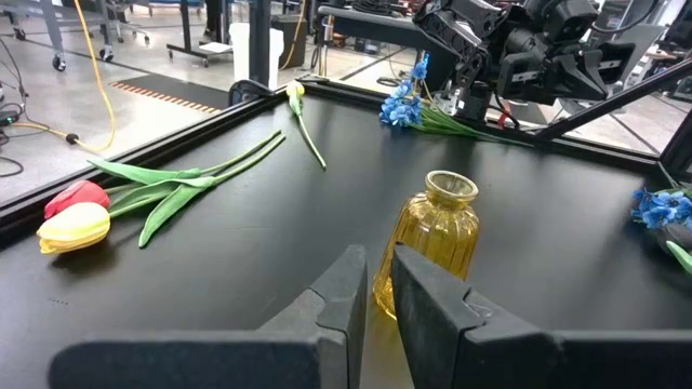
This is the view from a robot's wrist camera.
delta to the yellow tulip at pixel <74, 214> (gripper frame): Left: 22.9 cm, then down: 5.1 cm, then forward: 15.7 cm
